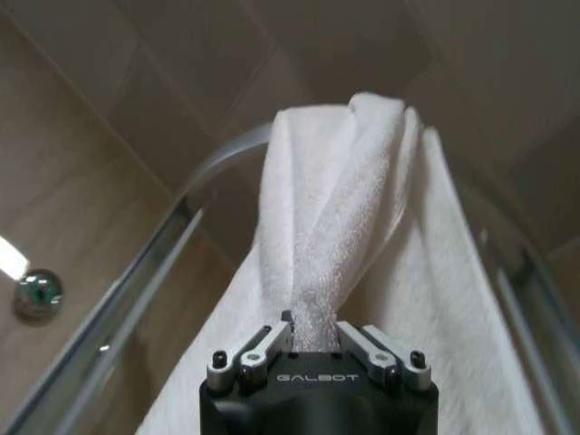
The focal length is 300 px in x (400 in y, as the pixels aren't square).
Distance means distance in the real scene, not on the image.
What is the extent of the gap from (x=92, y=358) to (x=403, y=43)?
79.4 cm

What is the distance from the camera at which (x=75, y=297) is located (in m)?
0.778

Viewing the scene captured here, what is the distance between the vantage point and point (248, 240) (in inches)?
43.43

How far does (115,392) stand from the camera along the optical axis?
76.5cm

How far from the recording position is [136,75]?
94.4 cm

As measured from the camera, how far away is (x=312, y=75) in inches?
32.29

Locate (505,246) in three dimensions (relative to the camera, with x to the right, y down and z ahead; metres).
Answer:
(0.372, 0.032, 0.513)

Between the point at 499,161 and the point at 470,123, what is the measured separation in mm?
119

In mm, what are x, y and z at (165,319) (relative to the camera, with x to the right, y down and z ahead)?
(-405, 232, 930)

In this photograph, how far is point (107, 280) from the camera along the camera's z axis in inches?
33.41

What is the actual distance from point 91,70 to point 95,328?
0.837 m

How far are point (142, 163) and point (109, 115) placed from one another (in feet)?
0.521

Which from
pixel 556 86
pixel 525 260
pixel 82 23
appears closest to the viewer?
pixel 525 260

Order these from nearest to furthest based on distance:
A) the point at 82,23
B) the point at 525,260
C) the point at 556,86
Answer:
the point at 525,260 → the point at 556,86 → the point at 82,23

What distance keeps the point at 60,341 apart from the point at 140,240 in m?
0.316

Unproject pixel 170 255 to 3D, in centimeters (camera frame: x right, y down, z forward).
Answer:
(-21.0, 4.3, 50.5)

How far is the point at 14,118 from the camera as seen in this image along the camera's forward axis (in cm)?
84.5

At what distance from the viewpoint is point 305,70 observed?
0.818 metres

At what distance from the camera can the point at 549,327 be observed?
0.424m

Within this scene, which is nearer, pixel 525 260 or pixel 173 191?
pixel 525 260

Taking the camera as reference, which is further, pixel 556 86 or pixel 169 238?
pixel 556 86

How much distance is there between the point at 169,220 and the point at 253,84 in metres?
0.425

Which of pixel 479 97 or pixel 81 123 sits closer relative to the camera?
pixel 479 97
